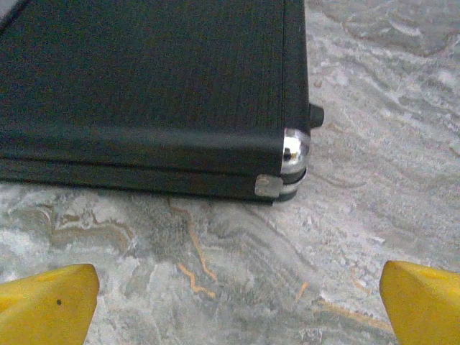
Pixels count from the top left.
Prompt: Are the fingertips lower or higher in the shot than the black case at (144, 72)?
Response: Lower

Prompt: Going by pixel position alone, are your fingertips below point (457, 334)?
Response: No

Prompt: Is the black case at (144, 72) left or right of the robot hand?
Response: Left

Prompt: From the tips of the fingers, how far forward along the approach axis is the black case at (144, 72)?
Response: Around 9.5 centimetres

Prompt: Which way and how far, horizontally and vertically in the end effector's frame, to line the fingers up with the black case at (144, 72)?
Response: Left by 5.2 centimetres and up by 5.5 centimetres

